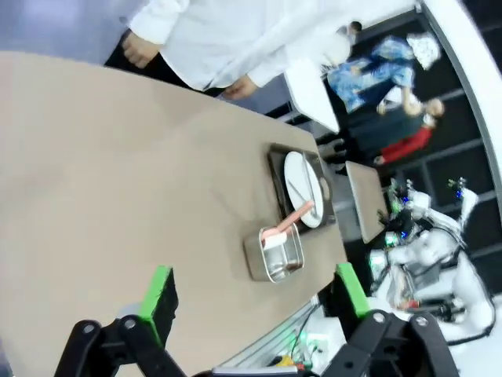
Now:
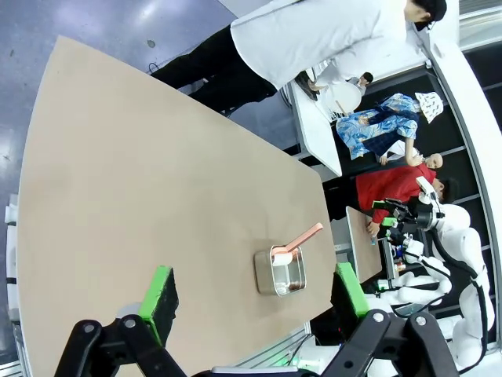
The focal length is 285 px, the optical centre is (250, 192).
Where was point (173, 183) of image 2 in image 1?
[139, 182]
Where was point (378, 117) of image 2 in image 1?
[371, 66]
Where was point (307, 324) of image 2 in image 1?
[313, 297]
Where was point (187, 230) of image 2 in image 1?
[162, 231]
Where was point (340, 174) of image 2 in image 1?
[336, 130]
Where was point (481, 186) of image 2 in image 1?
[483, 131]
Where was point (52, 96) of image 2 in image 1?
out of view
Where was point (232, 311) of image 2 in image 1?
[224, 306]
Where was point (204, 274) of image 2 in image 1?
[187, 274]
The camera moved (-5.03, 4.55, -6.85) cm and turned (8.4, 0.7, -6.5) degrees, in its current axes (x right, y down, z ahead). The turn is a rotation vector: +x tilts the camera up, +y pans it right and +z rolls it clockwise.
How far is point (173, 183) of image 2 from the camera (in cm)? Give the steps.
In image 1: (139, 182)
Lens distortion: too large to triangulate
Depth ≈ 52.7 cm
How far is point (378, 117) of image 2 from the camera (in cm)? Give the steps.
In image 1: (371, 66)
Lens distortion: too large to triangulate
Depth ≈ 202.9 cm
